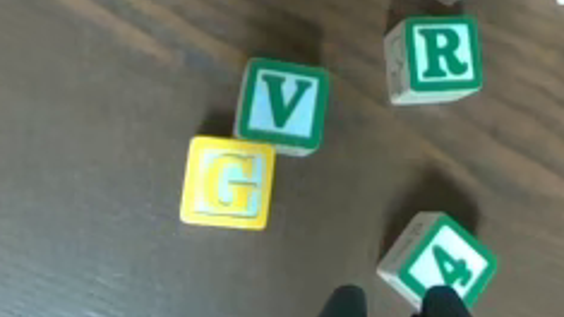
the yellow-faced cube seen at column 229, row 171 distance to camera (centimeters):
27.6
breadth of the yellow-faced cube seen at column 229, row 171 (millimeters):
30
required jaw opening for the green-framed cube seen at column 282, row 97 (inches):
1.2
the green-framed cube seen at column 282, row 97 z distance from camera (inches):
11.3
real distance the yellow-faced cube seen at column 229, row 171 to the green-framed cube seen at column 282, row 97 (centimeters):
3.3
